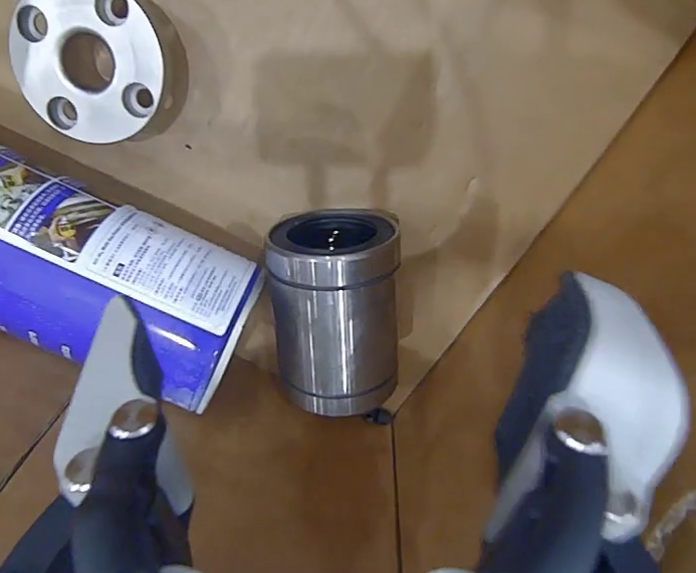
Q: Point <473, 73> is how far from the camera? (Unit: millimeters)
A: ~177 millimeters
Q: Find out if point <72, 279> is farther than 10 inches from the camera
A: no
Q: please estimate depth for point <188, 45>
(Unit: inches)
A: ~7.0 inches
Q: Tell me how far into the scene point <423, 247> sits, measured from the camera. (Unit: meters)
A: ~0.210 meters
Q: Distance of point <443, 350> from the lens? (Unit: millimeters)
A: ~229 millimeters
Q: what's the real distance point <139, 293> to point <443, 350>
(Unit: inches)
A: ~5.4 inches
